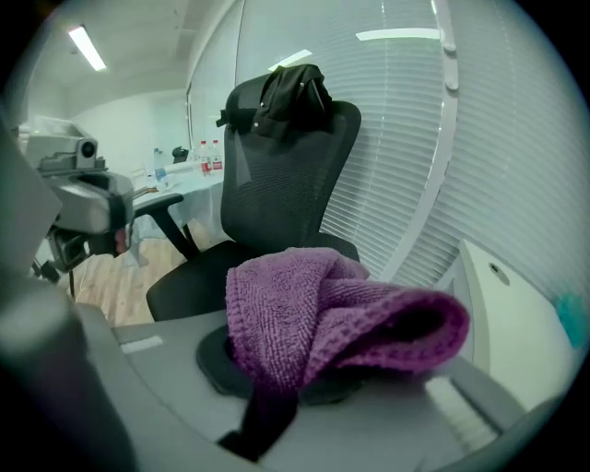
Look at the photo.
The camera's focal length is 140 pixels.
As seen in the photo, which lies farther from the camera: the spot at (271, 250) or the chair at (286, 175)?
The spot at (271, 250) is the farther one.
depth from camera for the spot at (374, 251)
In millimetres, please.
It's roughly 451 mm from the lens.
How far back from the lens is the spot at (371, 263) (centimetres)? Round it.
It's 48 cm away.
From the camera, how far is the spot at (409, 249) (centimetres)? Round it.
Roughly 34 cm.
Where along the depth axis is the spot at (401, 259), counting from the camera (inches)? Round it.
Close to 15 in.
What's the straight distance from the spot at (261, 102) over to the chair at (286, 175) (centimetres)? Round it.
The distance is about 24 cm.
